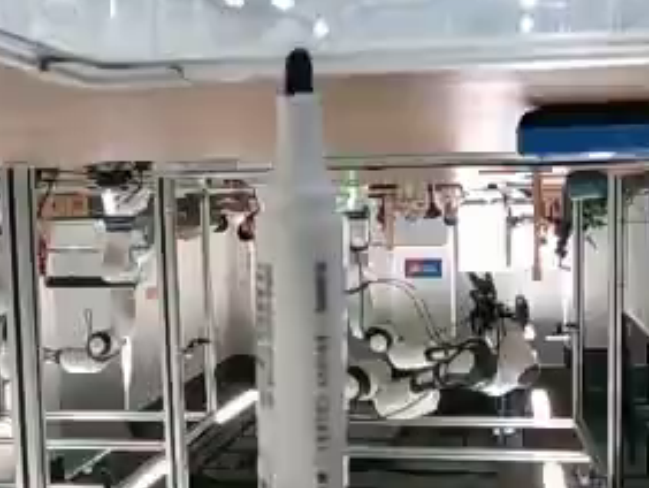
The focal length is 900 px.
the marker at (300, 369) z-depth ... 5.4 inches
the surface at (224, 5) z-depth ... 9.4 inches
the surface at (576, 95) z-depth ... 22.7 inches
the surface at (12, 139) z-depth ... 35.9 inches
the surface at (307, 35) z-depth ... 10.7 inches
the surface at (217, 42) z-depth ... 11.2 inches
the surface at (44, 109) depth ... 23.5 inches
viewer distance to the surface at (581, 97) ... 23.6 inches
